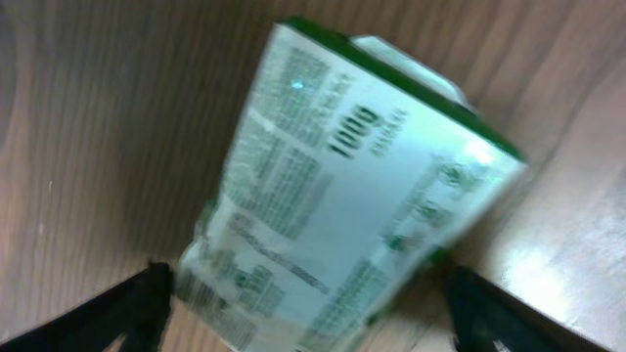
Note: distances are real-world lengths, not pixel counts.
Q: Let me check the distance from the spot at (111, 151) to the spot at (521, 119).
A: Close to 0.136 metres.
Q: How far from the camera would you say the spot at (570, 220) is?
A: It's roughly 0.086 metres from the lens.
Q: Which object lies further away from the lens, the spot at (326, 47) or the spot at (521, 119)?
A: The spot at (521, 119).
Q: Please tell me whether the spot at (111, 151) or the spot at (552, 292) is farther from the camera.
A: That would be the spot at (111, 151).
Q: Let me know the depth of the spot at (536, 70).
A: Somewhere near 0.081 metres.
